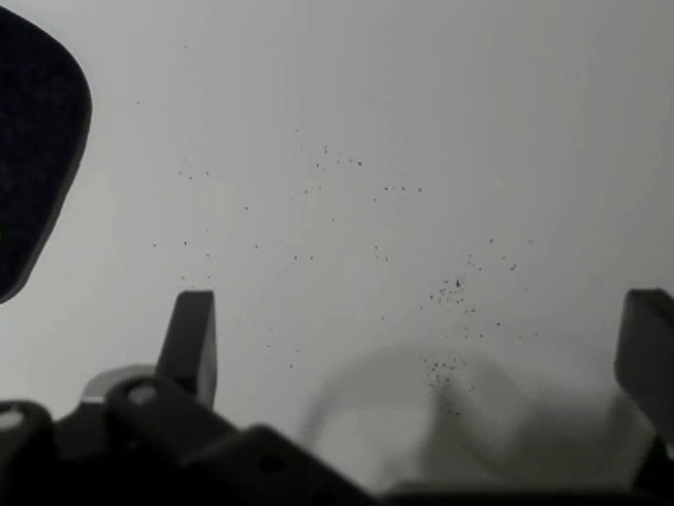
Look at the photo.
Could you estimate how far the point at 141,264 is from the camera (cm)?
Around 43.6 centimetres
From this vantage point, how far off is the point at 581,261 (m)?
Around 0.470 metres
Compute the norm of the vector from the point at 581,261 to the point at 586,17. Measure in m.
Around 0.145 metres
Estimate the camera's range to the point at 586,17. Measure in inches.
Around 16.1 inches
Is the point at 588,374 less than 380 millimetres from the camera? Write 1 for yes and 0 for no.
0
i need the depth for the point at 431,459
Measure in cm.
Around 51.6 centimetres
